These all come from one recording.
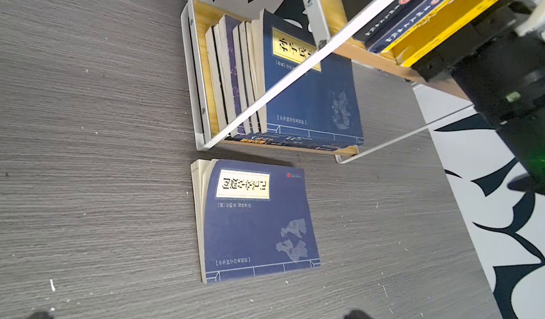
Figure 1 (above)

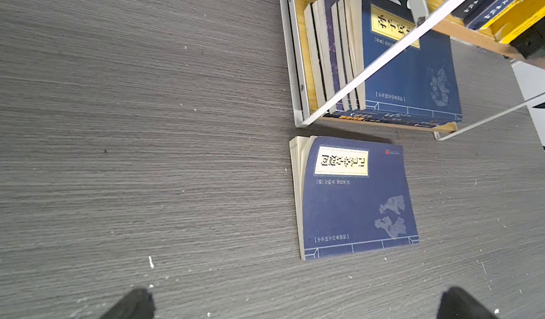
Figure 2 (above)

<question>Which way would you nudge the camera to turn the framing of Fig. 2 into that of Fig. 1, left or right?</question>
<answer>right</answer>
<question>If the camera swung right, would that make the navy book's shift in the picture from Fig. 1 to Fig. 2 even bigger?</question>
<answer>no</answer>
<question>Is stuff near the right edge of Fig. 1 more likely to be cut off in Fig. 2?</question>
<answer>yes</answer>
